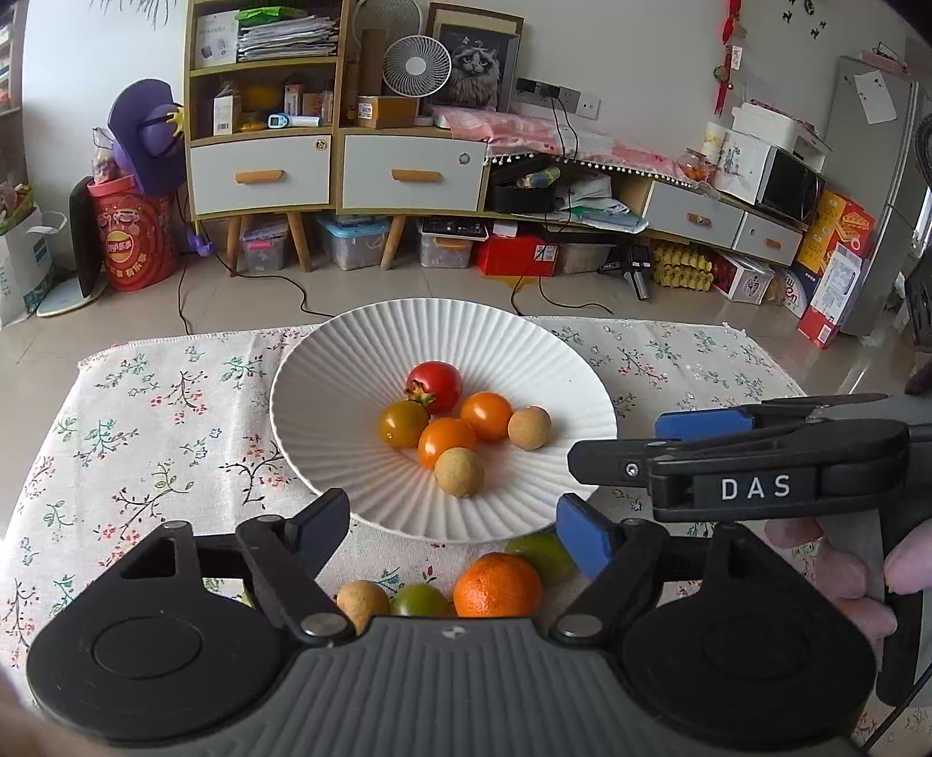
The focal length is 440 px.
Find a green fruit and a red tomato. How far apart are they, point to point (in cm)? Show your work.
Green fruit: pixel (422, 600), depth ≈ 17.9 cm
Red tomato: pixel (435, 385), depth ≈ 27.1 cm
Difference in the image plane ≈ 9.9 cm
Depth difference = 27.1 − 17.9 = 9.2 cm
Total distance = √(difference in the image plane² + depth difference²) = √(9.9² + 9.2²) = 13.5 cm
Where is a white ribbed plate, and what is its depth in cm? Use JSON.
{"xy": [331, 390], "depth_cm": 26.6}
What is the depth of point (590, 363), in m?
0.370
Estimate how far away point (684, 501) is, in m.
0.104
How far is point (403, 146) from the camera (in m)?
0.913
